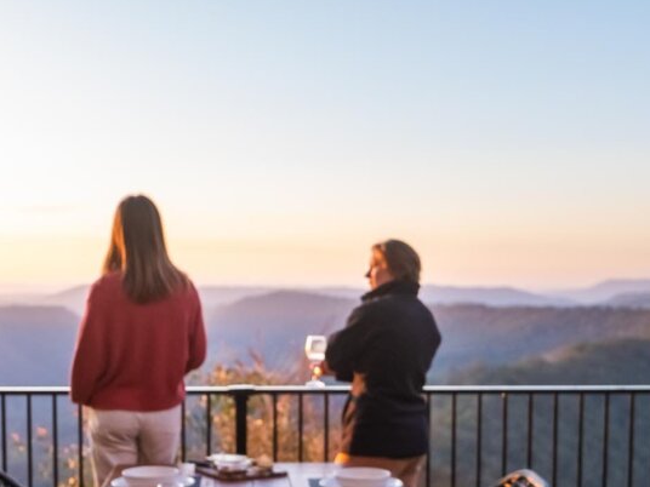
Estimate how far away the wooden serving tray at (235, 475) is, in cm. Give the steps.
Edge pixels: (195, 472), (286, 473)
Actual span ≈ 31.4 cm
Apparent span = sqrt((286 - 195)^2 + (473 - 472)^2) = 91 px
Focal length ≈ 1160 px
Distance = focal length * actual span / apparent span = 1160 * 31.4 / 91 = 400.3 cm
